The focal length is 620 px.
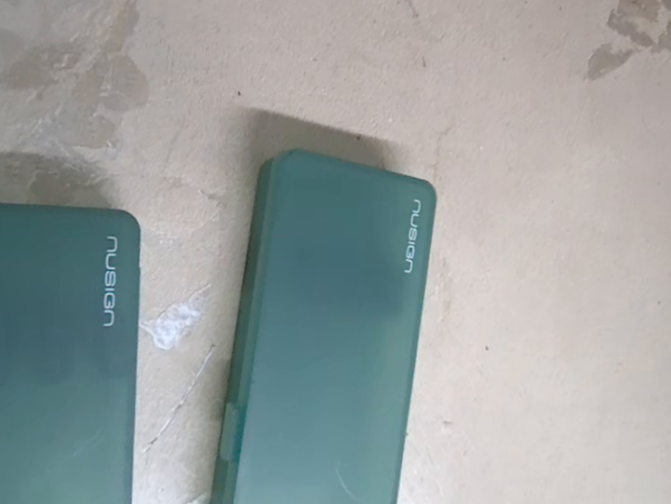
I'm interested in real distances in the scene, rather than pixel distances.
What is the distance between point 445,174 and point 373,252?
63mm

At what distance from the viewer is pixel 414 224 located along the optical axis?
0.799 feet

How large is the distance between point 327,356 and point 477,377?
9.1 centimetres

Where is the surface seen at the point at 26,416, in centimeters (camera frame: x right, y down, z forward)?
(-9.3, 4.6, 18.3)

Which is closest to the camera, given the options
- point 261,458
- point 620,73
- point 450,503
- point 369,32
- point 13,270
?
point 13,270

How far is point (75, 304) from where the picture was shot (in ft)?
0.62

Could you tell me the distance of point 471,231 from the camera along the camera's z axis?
0.28 metres

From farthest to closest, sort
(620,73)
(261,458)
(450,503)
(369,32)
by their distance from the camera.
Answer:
(620,73) → (450,503) → (369,32) → (261,458)

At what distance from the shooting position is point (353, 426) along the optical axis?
0.23 metres

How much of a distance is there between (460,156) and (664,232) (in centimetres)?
13.5

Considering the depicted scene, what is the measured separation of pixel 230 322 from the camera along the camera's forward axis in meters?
0.24

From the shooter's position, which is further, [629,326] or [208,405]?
[629,326]

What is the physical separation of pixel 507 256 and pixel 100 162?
0.18 metres

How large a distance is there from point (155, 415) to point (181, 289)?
4.4 centimetres

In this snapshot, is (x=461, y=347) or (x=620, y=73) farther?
(x=620, y=73)

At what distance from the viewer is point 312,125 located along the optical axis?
251 mm

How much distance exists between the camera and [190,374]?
0.23 m

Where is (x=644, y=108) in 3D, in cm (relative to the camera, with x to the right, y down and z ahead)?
(15.8, -7.0, 33.3)

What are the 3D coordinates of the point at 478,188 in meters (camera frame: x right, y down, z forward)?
(0.063, -0.027, 0.287)

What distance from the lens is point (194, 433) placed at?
233 mm

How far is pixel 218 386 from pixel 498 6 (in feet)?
0.66

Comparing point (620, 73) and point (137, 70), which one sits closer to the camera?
point (137, 70)

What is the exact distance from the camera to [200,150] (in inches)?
9.10
